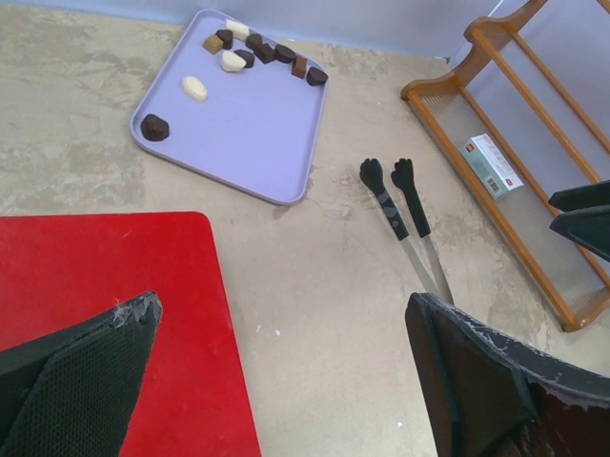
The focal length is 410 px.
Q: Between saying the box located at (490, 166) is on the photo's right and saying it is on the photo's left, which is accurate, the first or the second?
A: the first
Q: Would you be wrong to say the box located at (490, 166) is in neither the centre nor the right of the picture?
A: yes
